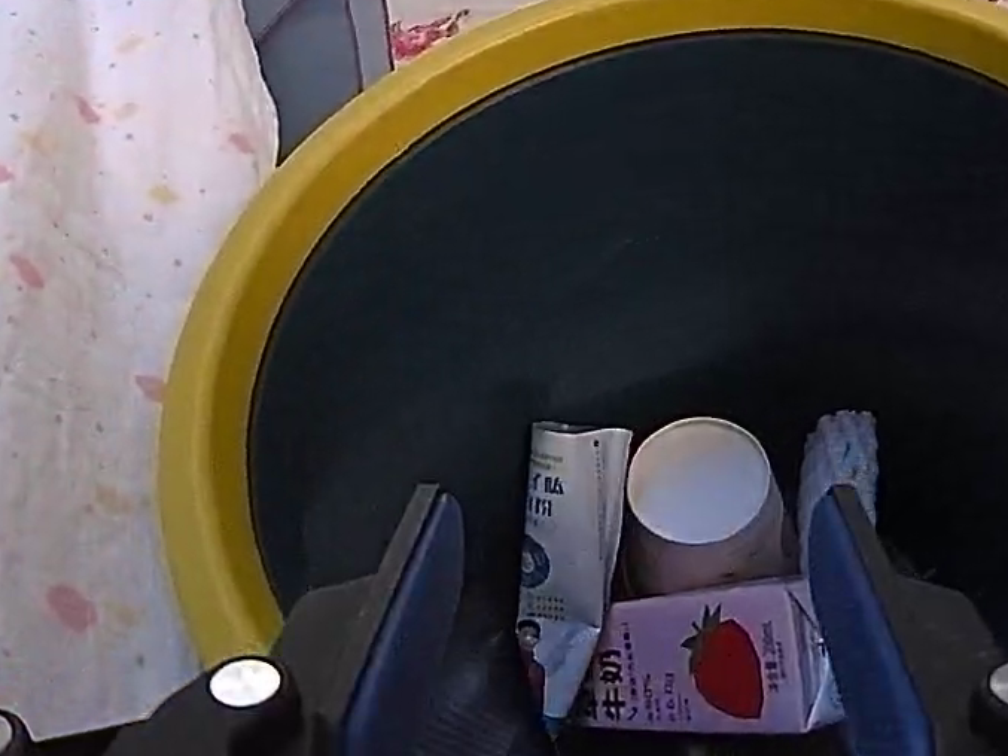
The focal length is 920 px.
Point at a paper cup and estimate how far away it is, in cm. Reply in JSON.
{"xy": [699, 490], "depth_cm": 32.1}
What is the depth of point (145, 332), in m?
0.191
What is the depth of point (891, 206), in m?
0.260
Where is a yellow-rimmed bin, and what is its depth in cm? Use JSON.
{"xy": [730, 12], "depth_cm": 24.3}
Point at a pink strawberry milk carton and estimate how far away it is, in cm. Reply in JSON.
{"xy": [715, 661], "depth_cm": 27.9}
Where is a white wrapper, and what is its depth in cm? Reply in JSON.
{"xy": [566, 529], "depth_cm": 30.7}
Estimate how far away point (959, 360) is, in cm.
27.4
